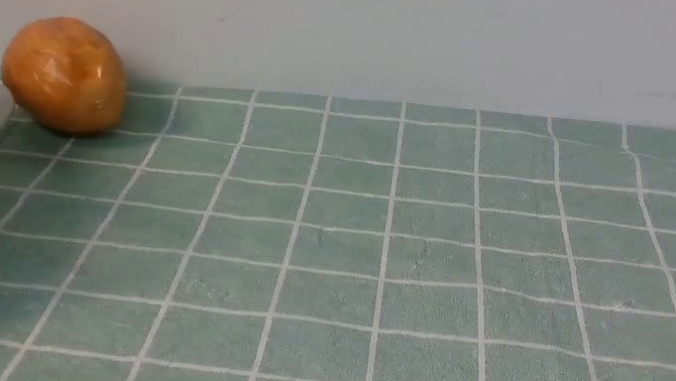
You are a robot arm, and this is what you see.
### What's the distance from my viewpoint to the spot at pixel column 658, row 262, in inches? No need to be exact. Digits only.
17

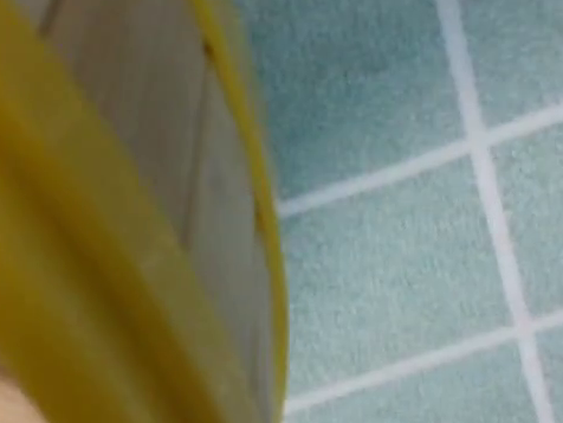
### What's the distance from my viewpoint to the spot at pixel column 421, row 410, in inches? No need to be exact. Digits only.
8

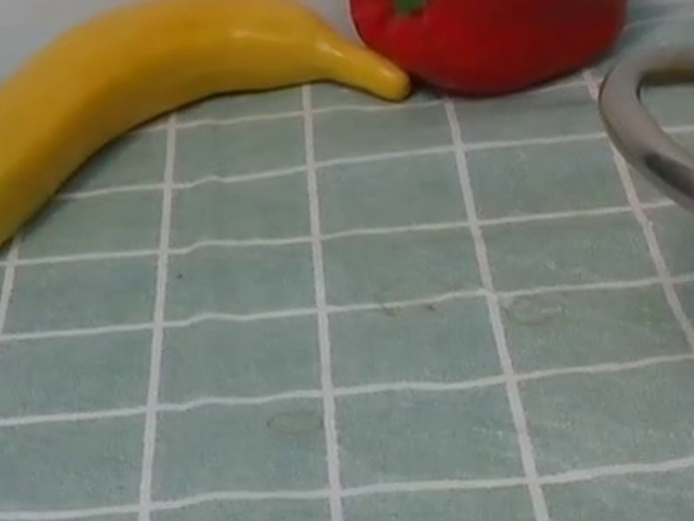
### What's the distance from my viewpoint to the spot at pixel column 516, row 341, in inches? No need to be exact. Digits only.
15

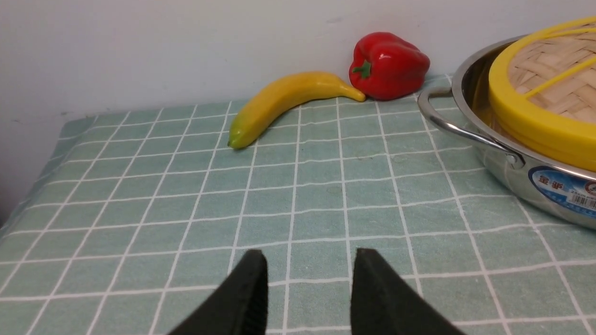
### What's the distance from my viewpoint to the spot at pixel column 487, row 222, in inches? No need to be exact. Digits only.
12

